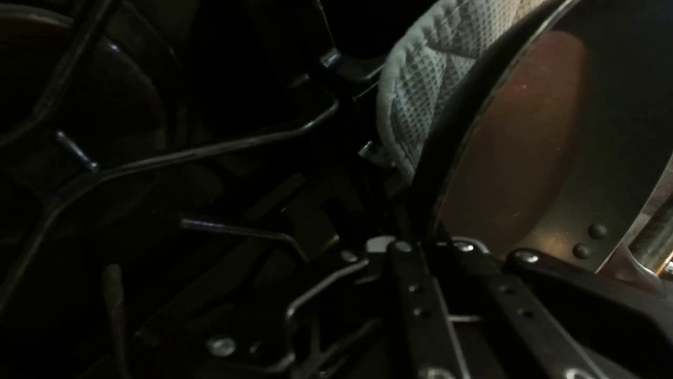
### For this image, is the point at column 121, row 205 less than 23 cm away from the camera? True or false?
True.

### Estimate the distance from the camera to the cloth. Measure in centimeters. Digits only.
19.8

